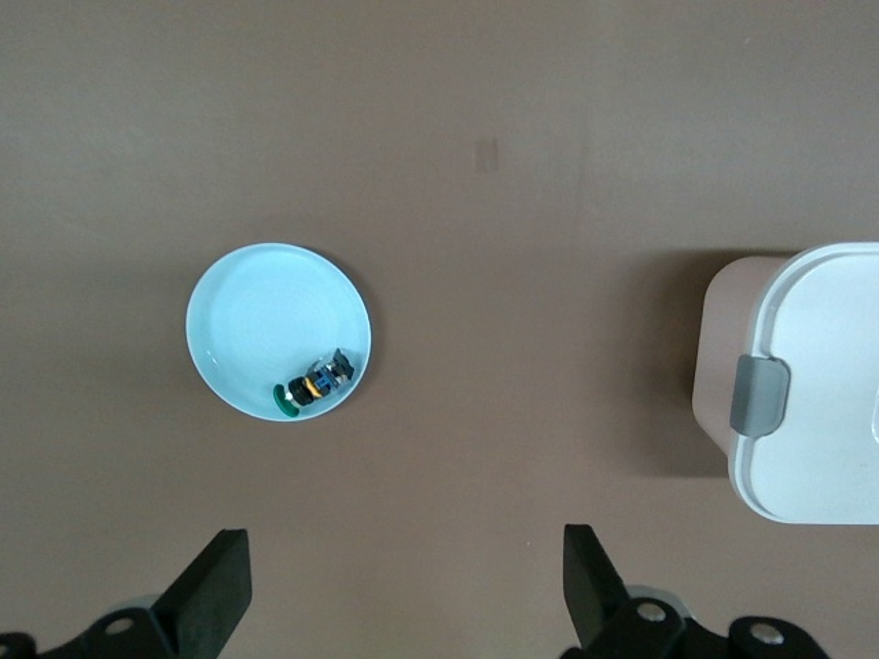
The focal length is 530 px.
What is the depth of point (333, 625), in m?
0.65
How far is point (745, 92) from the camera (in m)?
0.50
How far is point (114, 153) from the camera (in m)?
0.51
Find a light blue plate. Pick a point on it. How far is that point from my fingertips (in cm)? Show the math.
Where the fingertips would meet: at (410, 536), depth ≈ 16.4 cm
Light blue plate: at (272, 308), depth ≈ 54.4 cm
Ahead = object depth − fingertip depth = 54.4 − 16.4 = 38.0 cm
Right of the fingertips ≈ -16.5 cm
Down from the fingertips ≈ -9.0 cm
Distance = √(ahead² + right² + down²) = √(38.0² + (-16.5)² + (-9.0)²) = 42.4 cm
